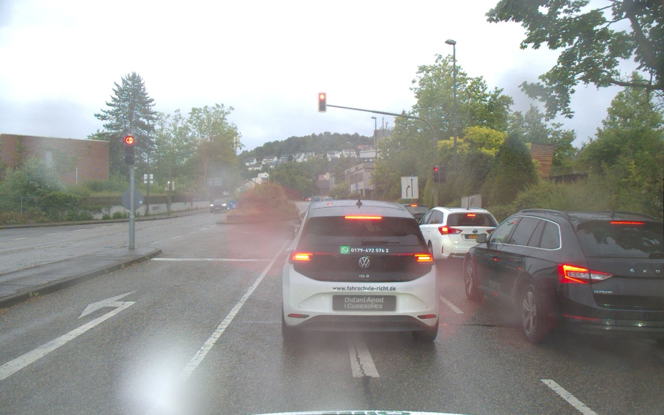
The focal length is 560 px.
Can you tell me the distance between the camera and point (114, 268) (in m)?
12.1

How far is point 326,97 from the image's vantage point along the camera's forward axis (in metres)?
29.2

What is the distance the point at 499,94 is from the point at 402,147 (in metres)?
11.3

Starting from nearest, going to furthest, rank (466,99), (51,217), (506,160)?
(506,160) < (51,217) < (466,99)

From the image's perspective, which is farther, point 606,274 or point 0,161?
point 0,161

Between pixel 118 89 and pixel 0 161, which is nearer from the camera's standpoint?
pixel 0 161

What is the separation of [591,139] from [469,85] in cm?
3477

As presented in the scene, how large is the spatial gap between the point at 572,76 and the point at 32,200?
37.8 m

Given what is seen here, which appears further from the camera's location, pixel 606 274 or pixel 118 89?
pixel 118 89

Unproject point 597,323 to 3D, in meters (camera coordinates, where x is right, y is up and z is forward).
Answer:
(2.55, -1.11, 5.47)

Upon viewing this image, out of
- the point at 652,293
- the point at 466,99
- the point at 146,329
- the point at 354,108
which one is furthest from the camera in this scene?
the point at 466,99

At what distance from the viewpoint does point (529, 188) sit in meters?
25.5

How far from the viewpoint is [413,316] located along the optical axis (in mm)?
5745

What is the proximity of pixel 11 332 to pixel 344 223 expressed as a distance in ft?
13.6

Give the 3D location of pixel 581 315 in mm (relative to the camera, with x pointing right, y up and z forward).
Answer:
(2440, -1061, 5577)

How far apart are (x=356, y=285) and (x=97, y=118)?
3199 inches

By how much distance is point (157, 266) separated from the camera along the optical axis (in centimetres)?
1324

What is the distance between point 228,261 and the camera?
47.0ft

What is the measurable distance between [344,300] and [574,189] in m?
17.9

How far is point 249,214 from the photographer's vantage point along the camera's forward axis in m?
36.1

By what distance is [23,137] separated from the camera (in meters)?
72.9

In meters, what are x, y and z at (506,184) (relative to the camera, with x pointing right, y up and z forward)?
(7.81, 0.84, 25.76)

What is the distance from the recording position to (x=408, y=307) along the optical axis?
18.8 feet
